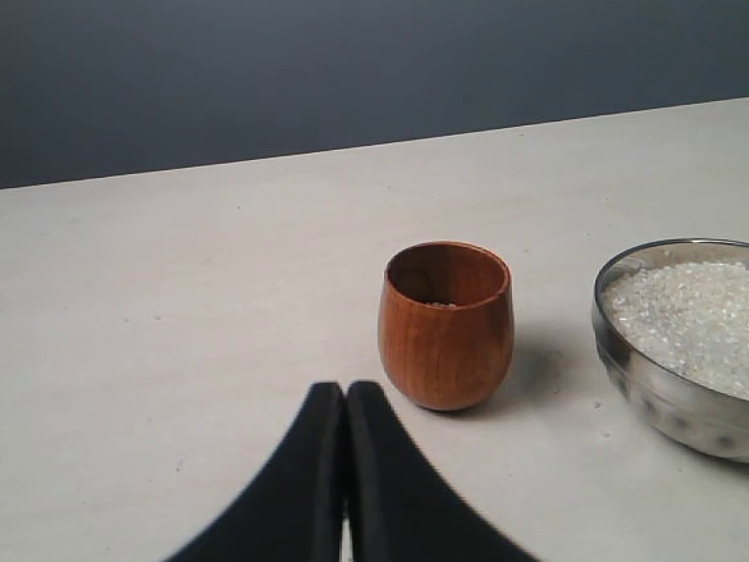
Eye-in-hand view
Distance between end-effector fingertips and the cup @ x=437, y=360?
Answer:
The fingertips are 8.4 inches from the cup @ x=437, y=360.
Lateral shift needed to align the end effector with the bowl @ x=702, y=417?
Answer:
Approximately 6.3 inches right.
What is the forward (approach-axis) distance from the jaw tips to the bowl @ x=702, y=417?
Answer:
Around 5.6 inches forward.
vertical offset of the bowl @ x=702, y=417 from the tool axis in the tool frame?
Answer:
The up/down move of the end effector in its own frame that lines it up with the bowl @ x=702, y=417 is 3.7 inches down.
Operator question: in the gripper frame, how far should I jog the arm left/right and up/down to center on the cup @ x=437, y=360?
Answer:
To center the cup @ x=437, y=360 on the tool axis, the gripper moves 2.0 inches right and 3.5 inches down.
